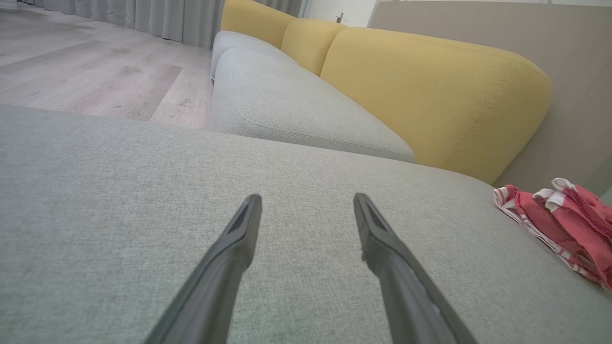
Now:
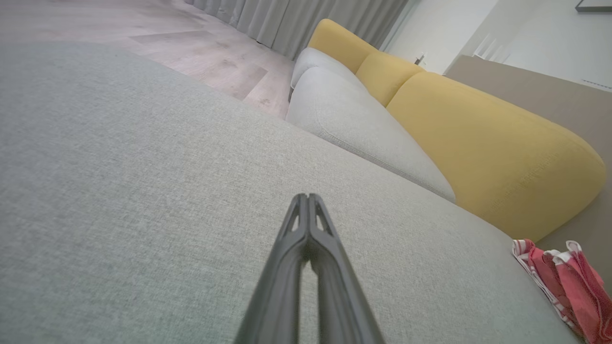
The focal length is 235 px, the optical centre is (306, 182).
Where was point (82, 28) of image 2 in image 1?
out of view
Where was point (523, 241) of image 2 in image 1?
[504, 189]
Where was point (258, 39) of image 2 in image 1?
[164, 35]
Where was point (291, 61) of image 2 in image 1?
[209, 50]
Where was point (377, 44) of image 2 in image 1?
[294, 11]
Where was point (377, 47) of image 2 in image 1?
[295, 14]
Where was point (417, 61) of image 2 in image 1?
[338, 19]
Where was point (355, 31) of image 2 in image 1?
[268, 3]
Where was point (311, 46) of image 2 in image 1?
[223, 28]
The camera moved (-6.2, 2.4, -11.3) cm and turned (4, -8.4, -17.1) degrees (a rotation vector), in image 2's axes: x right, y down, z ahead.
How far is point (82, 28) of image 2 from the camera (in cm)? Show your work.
In image 1: out of view, so can't triangulate
Depth by eye ≈ 107.0 cm
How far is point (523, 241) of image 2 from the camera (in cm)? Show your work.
In image 1: (504, 189)
Lens distortion: too large to triangulate
Depth by eye ≈ 43.1 cm
